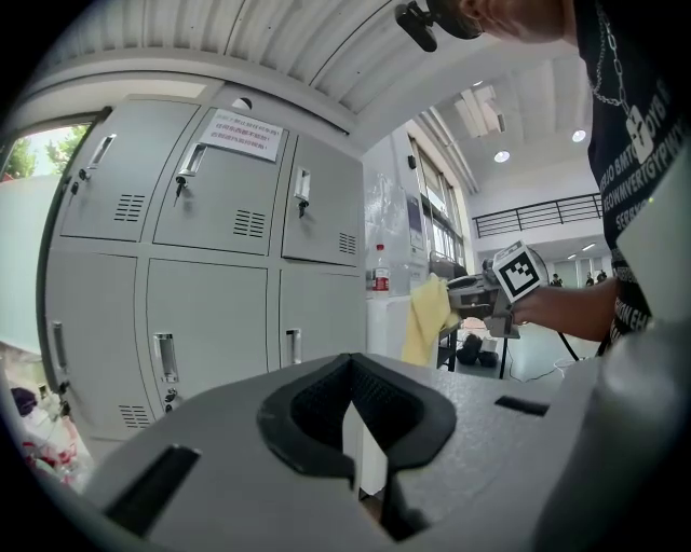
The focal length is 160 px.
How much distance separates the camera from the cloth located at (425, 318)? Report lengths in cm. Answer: Its depth is about 27.4 centimeters.
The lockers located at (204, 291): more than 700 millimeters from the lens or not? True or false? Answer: false
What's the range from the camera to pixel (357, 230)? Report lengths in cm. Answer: It's roughly 56.2 centimeters from the lens.
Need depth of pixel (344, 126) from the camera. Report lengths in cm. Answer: The camera is 115.4 centimeters from pixel (344, 126).
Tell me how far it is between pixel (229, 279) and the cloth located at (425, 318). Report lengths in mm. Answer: Around 406 millimeters.
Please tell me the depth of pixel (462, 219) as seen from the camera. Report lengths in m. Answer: 4.567 meters.
